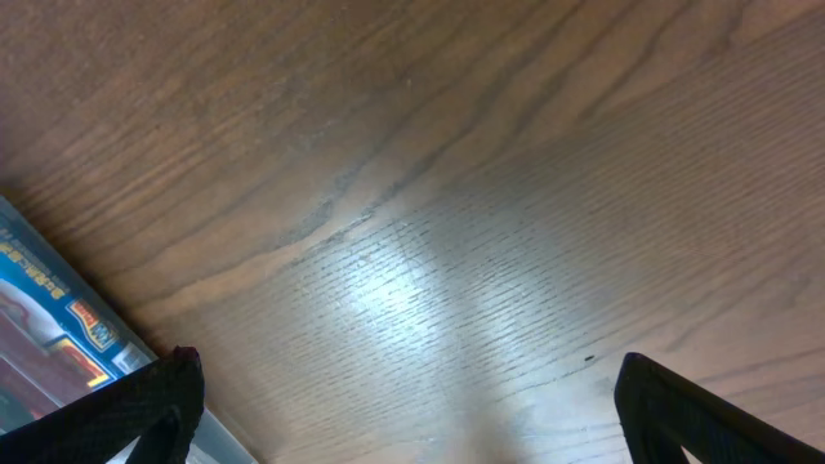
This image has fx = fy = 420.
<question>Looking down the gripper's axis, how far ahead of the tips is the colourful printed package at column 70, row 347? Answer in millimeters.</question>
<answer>The colourful printed package at column 70, row 347: 120 millimeters.</answer>
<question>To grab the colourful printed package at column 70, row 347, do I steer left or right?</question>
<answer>Pretty sure it's left.</answer>
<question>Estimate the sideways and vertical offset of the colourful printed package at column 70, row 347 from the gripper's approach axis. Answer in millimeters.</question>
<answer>The gripper should go 200 millimeters left and 93 millimeters down.</answer>
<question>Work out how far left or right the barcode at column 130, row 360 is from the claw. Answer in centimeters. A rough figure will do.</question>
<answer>Roughly 17 centimeters left.</answer>
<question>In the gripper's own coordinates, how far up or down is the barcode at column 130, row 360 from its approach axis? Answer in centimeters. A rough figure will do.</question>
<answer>For the arm to point straight at the barcode at column 130, row 360, its up/down shift in the end effector's frame is 11 centimeters down.</answer>
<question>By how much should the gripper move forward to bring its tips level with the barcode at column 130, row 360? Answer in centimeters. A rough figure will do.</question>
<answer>13 centimeters along the approach axis.</answer>
